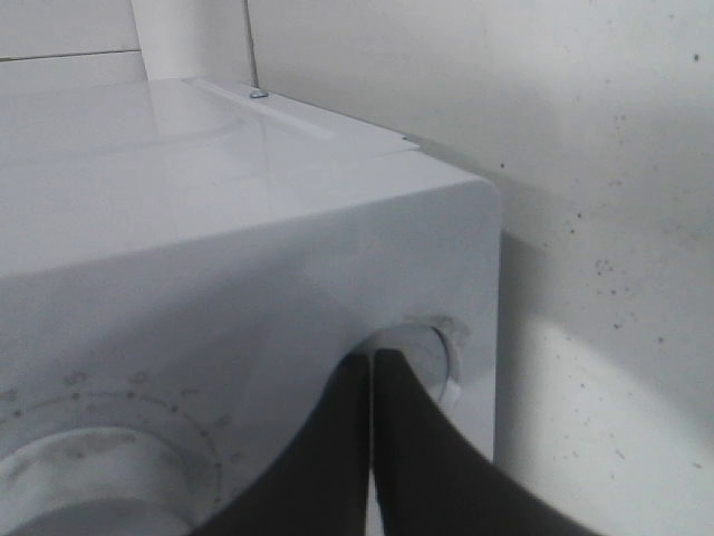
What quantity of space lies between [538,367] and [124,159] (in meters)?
0.12

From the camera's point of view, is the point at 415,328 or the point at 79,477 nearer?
the point at 79,477

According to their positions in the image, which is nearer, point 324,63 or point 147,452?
point 147,452

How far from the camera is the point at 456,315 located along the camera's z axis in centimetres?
11.9

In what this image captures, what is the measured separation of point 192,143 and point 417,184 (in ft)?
0.25

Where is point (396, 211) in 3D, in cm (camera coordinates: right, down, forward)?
(0.8, -0.7, 10.9)

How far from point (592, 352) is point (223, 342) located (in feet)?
0.26

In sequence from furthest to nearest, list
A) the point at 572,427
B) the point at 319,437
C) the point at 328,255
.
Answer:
the point at 572,427, the point at 328,255, the point at 319,437

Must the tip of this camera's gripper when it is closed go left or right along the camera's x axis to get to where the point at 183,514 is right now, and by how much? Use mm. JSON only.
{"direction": "left", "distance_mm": 29}

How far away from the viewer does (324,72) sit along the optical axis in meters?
0.24

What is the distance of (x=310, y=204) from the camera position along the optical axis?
0.354 feet

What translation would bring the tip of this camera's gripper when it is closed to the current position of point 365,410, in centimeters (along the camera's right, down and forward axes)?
(0.1, -0.4, -2.7)

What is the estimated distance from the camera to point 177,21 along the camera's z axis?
1.514 feet

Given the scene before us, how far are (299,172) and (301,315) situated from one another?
40 mm

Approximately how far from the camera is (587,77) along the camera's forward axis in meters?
0.11

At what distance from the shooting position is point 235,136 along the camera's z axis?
0.556ft

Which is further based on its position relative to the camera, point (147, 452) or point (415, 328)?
point (415, 328)

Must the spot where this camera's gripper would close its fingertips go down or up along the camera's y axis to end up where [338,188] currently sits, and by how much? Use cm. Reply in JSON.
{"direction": "up", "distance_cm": 4.4}

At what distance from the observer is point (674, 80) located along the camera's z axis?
0.10 m

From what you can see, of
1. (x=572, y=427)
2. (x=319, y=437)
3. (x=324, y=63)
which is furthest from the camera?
(x=324, y=63)

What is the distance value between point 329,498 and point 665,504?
0.08 metres

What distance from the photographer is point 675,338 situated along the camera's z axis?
0.10 metres

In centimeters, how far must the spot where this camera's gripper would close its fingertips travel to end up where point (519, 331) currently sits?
5.0

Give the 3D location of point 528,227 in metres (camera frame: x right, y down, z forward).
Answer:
(0.042, -0.005, 0.137)

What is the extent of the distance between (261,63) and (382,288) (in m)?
0.24

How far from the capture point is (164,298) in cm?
9.1

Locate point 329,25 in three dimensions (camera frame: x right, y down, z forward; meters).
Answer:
(-0.011, -0.092, 0.231)
